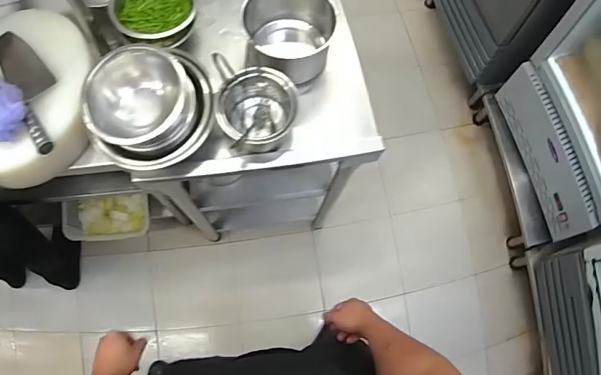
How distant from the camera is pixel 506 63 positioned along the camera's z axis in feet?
4.355

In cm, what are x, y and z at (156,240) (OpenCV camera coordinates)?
(-50.2, 19.8, 150.3)

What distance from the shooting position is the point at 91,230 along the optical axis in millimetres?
1343

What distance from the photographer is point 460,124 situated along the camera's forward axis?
1.658 meters

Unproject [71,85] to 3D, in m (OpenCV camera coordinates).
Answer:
(-0.391, -0.169, 0.670)

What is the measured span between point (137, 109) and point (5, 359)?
138.5cm

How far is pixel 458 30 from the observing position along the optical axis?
1498 mm

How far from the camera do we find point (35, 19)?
715 millimetres

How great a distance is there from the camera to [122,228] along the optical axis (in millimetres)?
1322

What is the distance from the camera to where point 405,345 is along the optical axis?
59.4cm

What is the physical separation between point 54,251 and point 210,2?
3.491ft

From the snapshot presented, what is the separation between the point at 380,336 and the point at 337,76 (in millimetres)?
486

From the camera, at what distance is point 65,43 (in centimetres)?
69.6

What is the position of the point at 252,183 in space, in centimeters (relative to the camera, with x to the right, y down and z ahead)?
(-13.4, -1.2, 122.0)

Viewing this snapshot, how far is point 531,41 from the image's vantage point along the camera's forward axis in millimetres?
1181
